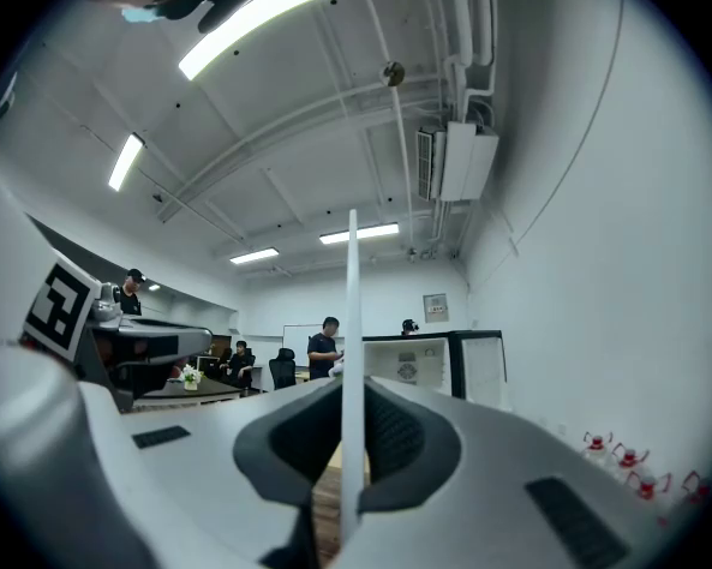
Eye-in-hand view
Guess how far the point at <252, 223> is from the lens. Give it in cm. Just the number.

323.1

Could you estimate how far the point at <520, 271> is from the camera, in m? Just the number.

1.546

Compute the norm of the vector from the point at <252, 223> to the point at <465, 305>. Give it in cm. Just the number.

446.9

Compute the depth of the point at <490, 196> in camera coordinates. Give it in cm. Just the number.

192.8

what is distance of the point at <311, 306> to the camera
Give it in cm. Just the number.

398.8

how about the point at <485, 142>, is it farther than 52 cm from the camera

Yes.

